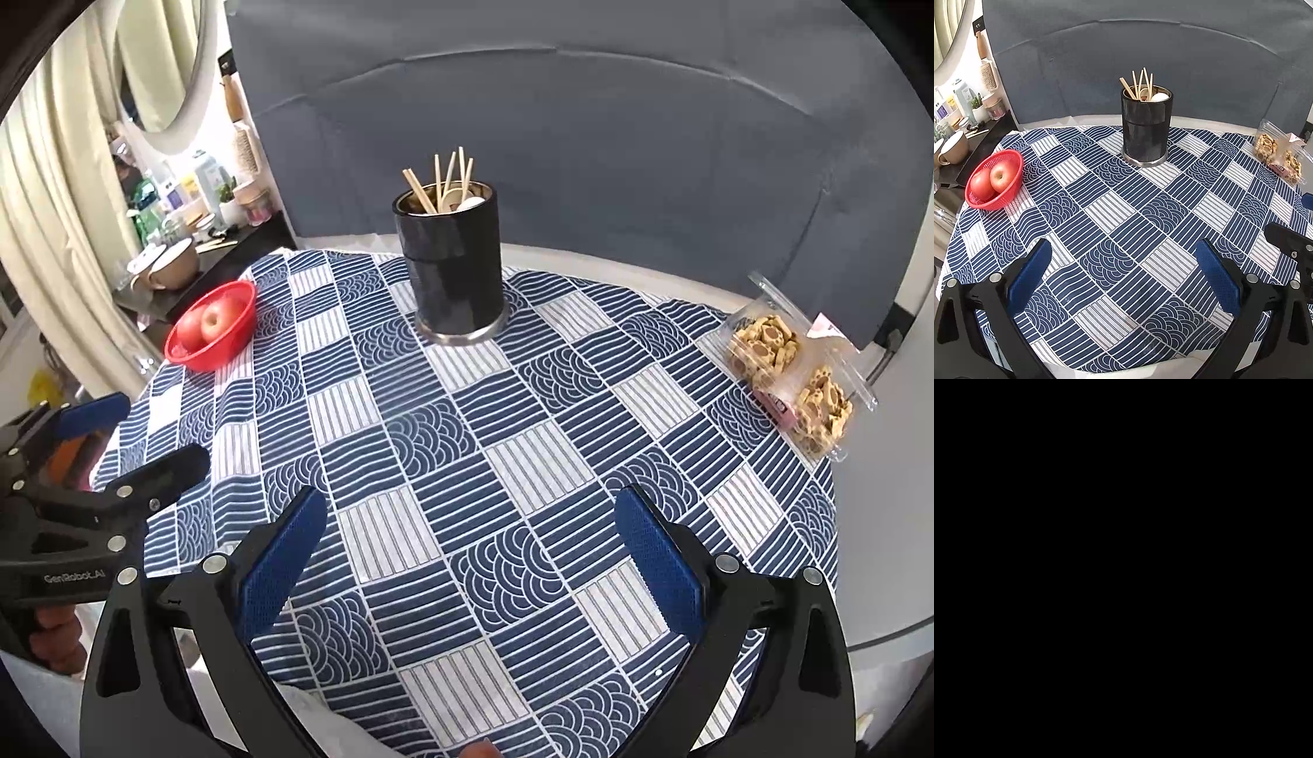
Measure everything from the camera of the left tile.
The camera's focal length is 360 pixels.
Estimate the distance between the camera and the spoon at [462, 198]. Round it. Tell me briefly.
About 0.35 m from the camera.

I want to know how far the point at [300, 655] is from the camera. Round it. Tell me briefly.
Roughly 0.21 m.

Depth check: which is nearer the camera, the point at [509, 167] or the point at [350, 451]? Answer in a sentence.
The point at [350, 451] is in front.

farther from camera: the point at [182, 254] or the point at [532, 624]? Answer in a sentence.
That would be the point at [182, 254].

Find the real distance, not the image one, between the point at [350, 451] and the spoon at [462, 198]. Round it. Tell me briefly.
Around 0.29 m, point to point.

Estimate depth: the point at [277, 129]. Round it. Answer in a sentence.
It's 0.48 m away.

